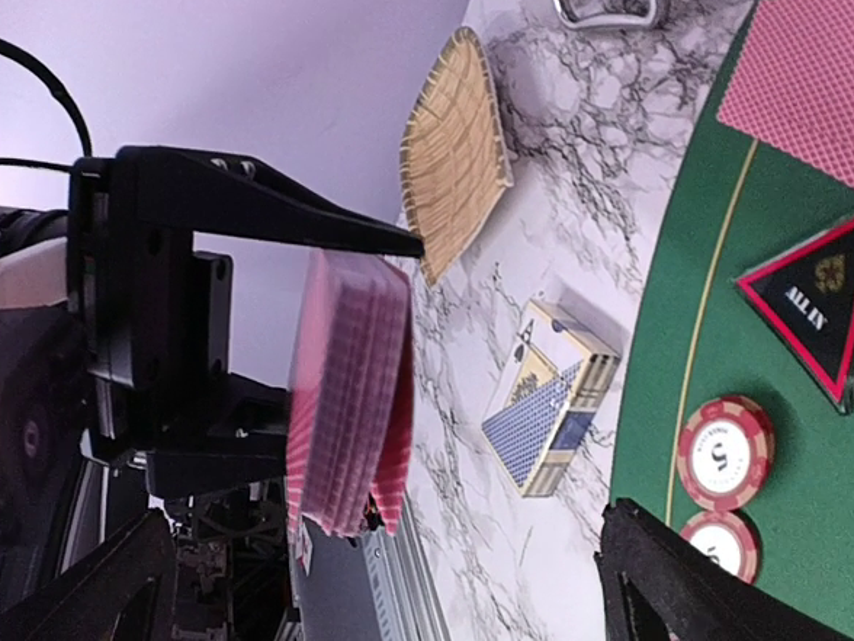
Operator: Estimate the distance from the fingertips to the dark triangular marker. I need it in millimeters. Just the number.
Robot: 151
